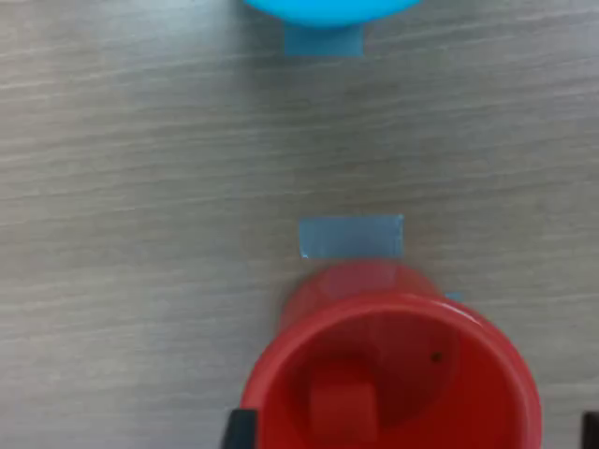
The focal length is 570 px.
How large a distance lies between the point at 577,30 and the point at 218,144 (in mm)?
148

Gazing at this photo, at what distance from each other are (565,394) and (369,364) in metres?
0.090

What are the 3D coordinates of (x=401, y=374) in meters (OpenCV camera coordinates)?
(0.045, 0.065, 0.251)

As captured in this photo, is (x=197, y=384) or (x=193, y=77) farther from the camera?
(x=197, y=384)

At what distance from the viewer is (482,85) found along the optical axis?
0.229 metres

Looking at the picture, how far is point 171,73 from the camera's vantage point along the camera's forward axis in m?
0.229

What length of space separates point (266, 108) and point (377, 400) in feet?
0.445

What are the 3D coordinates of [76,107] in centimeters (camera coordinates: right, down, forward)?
(-8.9, -4.8, 23.2)

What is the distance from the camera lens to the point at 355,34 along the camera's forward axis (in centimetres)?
22.5

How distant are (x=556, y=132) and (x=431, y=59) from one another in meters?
0.059

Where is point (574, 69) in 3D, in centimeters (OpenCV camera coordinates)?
(10.9, -6.2, 22.8)

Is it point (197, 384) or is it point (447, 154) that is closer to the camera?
point (447, 154)

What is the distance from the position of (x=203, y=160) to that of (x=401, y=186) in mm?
83

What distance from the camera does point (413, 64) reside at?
22.8 centimetres

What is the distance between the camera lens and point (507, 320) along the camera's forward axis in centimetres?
25.1

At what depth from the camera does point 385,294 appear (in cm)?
17.4

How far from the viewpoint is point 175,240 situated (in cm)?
24.4

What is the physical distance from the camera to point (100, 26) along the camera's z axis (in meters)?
0.226

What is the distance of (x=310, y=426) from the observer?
0.234 metres

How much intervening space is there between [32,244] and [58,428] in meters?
0.087
